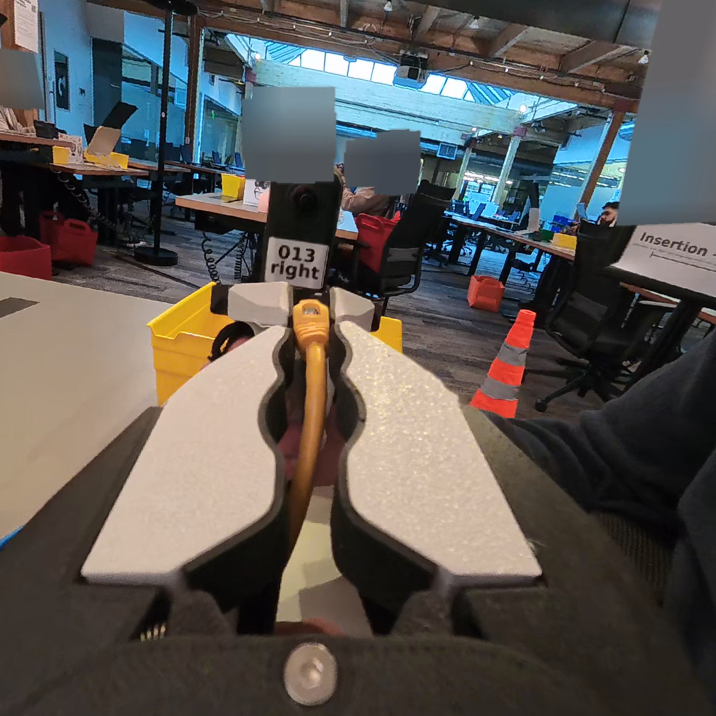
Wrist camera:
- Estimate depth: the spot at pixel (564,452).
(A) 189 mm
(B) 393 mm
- B
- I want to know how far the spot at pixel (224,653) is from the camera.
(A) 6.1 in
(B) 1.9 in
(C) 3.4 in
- B
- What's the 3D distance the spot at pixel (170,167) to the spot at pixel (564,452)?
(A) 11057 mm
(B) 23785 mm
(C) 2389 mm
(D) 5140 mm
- D
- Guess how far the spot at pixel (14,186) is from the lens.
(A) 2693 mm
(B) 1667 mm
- A
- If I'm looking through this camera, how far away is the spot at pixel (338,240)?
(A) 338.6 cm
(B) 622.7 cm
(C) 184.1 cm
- C
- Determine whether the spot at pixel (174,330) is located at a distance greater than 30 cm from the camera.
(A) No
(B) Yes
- B
